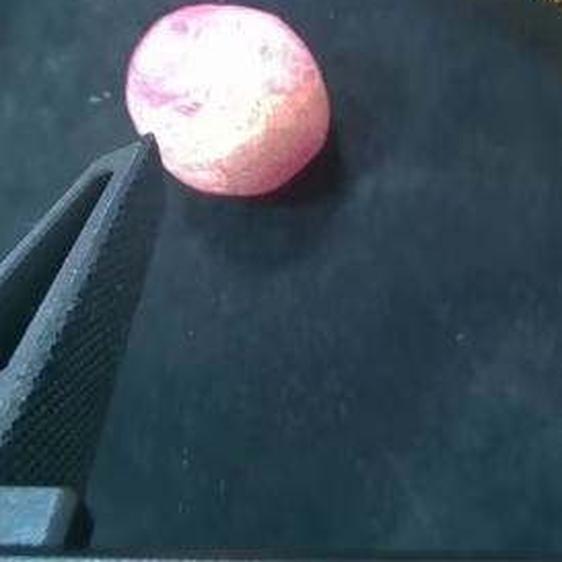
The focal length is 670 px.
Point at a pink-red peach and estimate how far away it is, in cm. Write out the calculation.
Location: (225, 99)
Edge pixels: (154, 24), (299, 170)
Size in the image = √((299 − 154)² + (170 − 24)²) = 206 px
True size ≈ 7.2 cm
Depth = focal length × true size / size in the image = 670 × 7.2 / 206 = 23.4 cm
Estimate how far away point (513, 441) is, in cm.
22.4
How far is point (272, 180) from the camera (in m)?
0.245
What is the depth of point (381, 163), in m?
0.270
